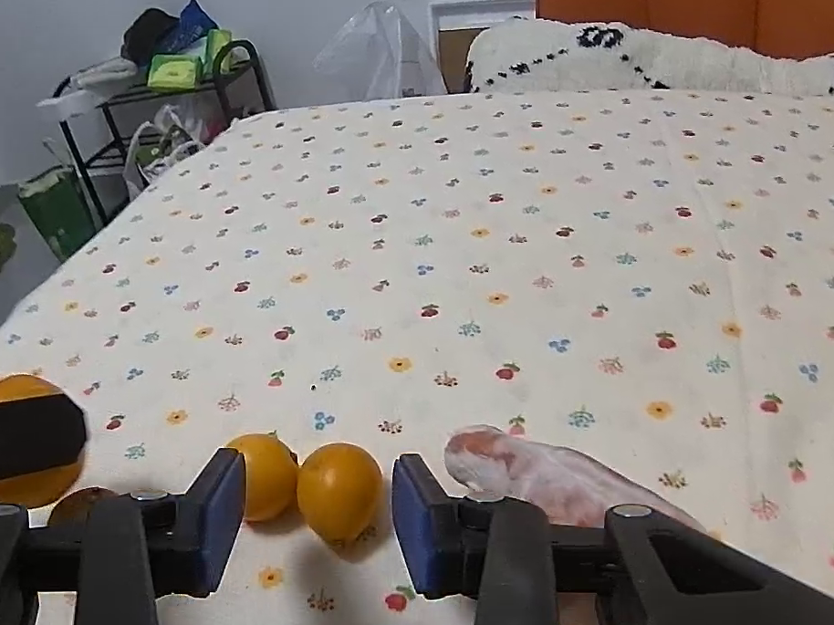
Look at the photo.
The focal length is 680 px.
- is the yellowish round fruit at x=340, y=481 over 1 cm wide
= yes
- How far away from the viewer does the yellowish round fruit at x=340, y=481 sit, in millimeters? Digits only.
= 176
